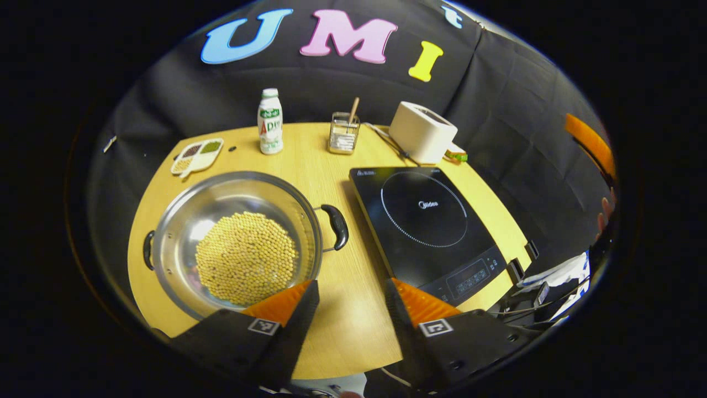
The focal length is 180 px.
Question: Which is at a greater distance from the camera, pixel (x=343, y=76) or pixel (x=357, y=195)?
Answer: pixel (x=343, y=76)

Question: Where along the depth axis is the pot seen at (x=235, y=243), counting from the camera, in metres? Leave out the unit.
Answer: 0.254

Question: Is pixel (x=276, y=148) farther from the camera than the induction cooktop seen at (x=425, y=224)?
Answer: yes

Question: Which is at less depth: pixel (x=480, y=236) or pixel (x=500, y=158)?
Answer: pixel (x=480, y=236)

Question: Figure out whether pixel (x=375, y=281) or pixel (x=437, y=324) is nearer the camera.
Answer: pixel (x=437, y=324)

